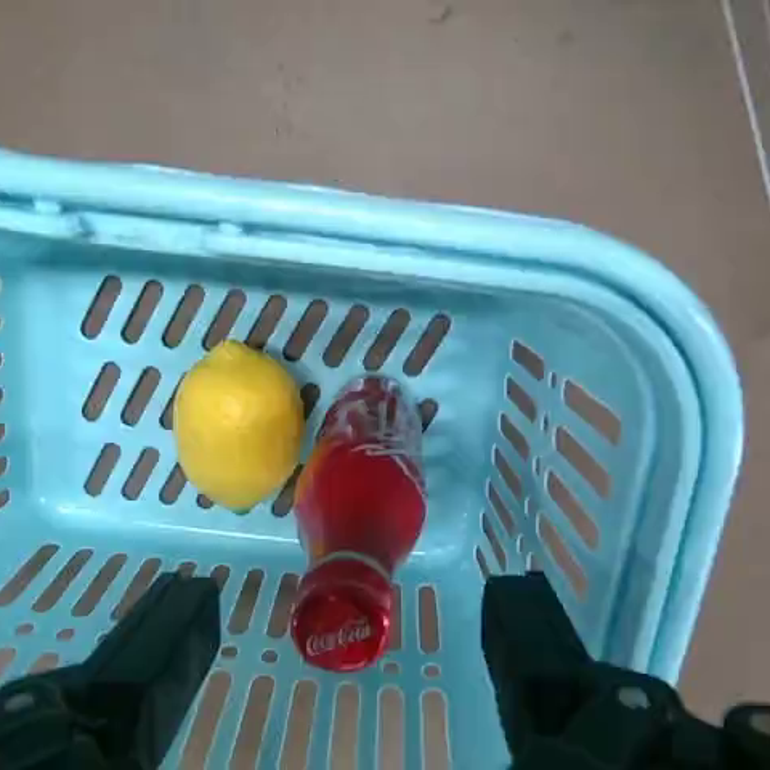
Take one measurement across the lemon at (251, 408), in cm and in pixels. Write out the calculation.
Actual size ≈ 7.4 cm
Edge pixels: (192, 485), (284, 366)
Size in the image = √((284 − 192)² + (485 − 366)²) = 150 px
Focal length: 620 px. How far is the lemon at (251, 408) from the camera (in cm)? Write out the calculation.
Depth = focal length × actual size / size in the image = 620 × 7.4 / 150 = 30.6 cm
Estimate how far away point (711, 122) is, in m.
0.305
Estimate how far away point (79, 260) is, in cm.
32.2
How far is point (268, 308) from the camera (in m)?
0.332
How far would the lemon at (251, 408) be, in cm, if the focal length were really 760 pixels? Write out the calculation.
Depth = focal length × actual size / size in the image = 760 × 7.4 / 150 = 37.5 cm
